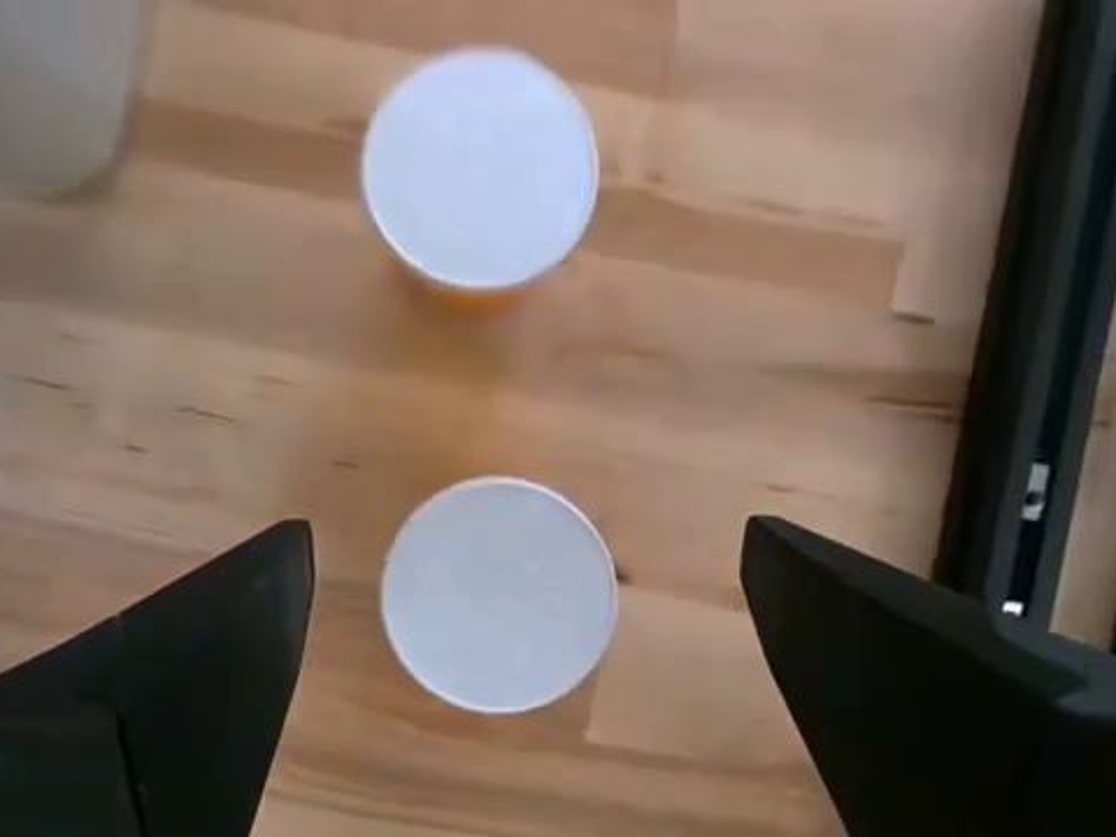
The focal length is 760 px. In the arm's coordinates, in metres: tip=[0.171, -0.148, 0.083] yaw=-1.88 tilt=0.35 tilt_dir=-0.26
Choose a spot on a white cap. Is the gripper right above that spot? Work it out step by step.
White cap: at (501, 580)
Spot straight below the gripper: (527, 519)
Error right in the picture ≈ -0.005 m
Error up in the picture ≈ -0.011 m
Picture right, in the arm's axes = (cos(yaw), sin(yaw)) = (cos(-1.88), sin(-1.88)) = (-0.304, -0.953)
Picture up, in the arm's axes = (-sin(yaw), cos(yaw)) = (0.953, -0.304)
Move = error right * picture right + error up * picture up = -0.005 * (-0.304, -0.953) + (-0.011) * (0.953, -0.304) = (-0.009, 0.008) m
Goal = tip + move = (0.171, -0.148) + (-0.009, 0.008) = (0.162, -0.140) m
Distance to move = sqrt((-0.009)^2 + 0.008^2) = 0.012 m
Lined up (within 0.02 m)? 0.012 < 0.02, so yes
